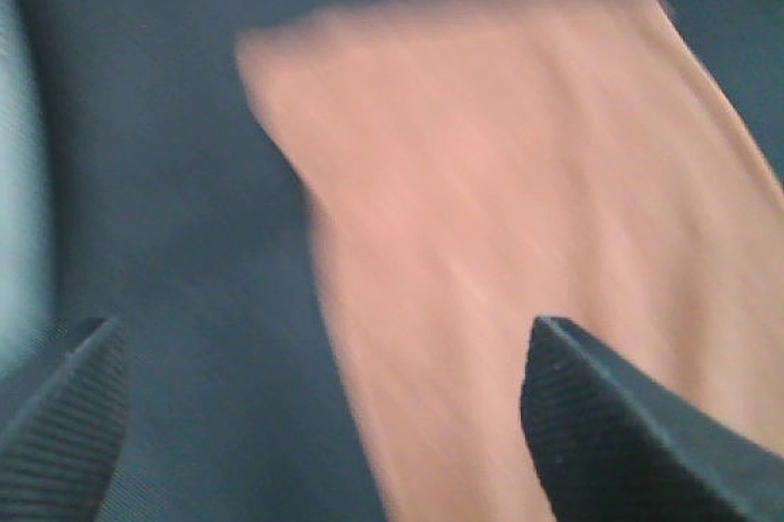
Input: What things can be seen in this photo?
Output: Orange-pink cloth, dark surface, two ridged gripper fingers, pale object at left edge
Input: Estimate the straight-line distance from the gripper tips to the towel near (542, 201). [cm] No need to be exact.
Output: 38 centimetres.
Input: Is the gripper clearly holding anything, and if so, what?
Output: No, its fingers are open and nothing is clearly held between them.
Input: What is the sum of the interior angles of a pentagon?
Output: The interior angles of a pentagon add up to 540 degrees.
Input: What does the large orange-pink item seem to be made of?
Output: Fabric
